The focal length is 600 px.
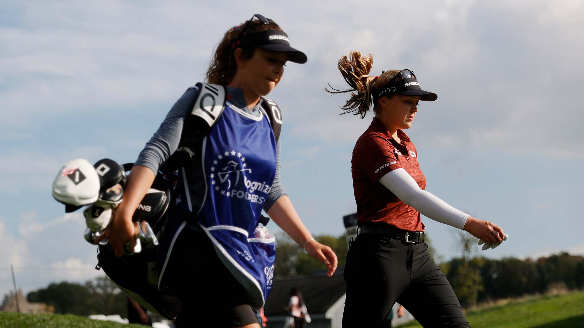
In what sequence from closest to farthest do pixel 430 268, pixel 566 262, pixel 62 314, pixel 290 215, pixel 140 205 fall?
1. pixel 140 205
2. pixel 290 215
3. pixel 430 268
4. pixel 62 314
5. pixel 566 262

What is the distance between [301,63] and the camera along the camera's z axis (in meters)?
3.14

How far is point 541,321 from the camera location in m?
19.9

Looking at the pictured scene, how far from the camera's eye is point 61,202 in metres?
2.24

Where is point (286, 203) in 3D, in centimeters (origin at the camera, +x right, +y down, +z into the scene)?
(-3, 22, 331)

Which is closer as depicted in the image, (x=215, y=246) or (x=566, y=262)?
(x=215, y=246)

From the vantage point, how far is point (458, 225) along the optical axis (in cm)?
359

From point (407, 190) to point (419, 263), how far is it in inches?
22.3

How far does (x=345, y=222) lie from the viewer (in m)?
8.09

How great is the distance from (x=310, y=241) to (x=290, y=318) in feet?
103

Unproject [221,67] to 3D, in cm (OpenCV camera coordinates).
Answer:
(-38, -52, 326)

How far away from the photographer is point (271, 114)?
10.2 feet

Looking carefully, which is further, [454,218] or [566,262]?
[566,262]

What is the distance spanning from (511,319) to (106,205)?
75.8 feet

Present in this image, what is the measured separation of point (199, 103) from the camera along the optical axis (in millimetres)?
2760

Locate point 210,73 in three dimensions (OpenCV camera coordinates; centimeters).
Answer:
(-45, -51, 335)

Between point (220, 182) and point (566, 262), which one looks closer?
point (220, 182)

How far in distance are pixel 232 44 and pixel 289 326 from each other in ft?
116

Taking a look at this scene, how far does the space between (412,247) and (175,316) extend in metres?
1.72

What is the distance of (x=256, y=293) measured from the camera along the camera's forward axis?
2.75 metres

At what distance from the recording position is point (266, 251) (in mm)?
2904

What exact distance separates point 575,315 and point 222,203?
18.6 m

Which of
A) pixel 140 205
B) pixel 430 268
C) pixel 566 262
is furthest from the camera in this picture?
pixel 566 262
